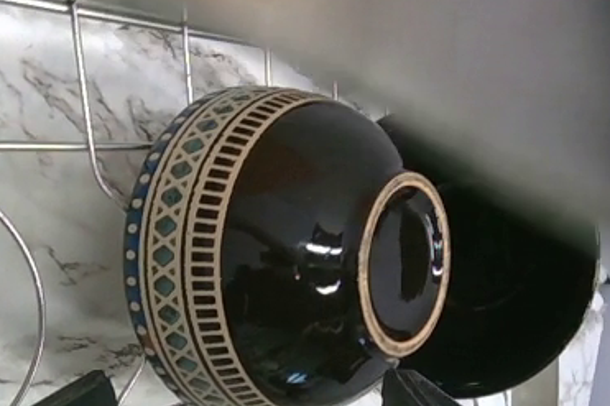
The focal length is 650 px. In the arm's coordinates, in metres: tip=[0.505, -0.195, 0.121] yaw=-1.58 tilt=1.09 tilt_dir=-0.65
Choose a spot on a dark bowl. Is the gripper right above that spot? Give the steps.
Dark bowl: at (285, 267)
Going straight down, the gripper lands at: (24, 339)
Gap right in the picture ~ 0.019 m
Gap up in the picture ~ 0.025 m
Picture right, in the arm's axes = (cos(yaw), sin(yaw)) = (cos(-1.58), sin(-1.58)) = (-0.009, -1.000)
Picture up, in the arm's axes = (-sin(yaw), cos(yaw)) = (1.000, -0.009)
Move = gap right * picture right + gap up * picture up = 0.019 * (-0.009, -1.000) + 0.025 * (1.000, -0.009) = (0.025, -0.019) m
New position = tip + move = (0.505, -0.195) + (0.025, -0.019) = (0.530, -0.214) m
Length of the move = sqrt(0.025**2 + (-0.019)**2) = 0.031 m
Lined up (within 0.02 m)? 0.031 >= 0.02, so no
